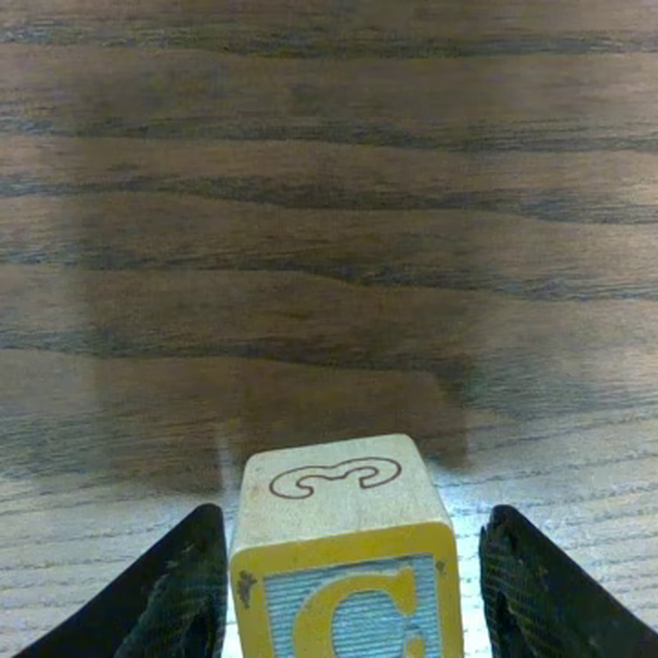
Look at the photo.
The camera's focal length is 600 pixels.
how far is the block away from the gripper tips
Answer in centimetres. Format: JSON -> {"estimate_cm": 1.8}
